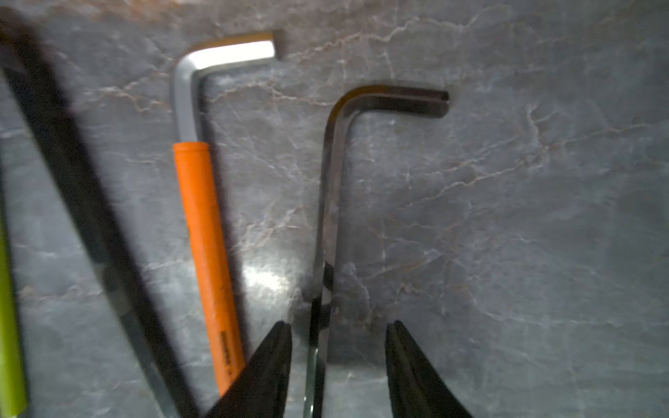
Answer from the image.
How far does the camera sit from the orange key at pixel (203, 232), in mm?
89
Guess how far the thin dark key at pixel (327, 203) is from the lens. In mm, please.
94
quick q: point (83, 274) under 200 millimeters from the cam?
Yep.
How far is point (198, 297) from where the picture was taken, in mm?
104
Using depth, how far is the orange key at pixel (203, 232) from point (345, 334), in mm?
70
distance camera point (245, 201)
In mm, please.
96
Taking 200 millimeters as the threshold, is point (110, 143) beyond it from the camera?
Nope.
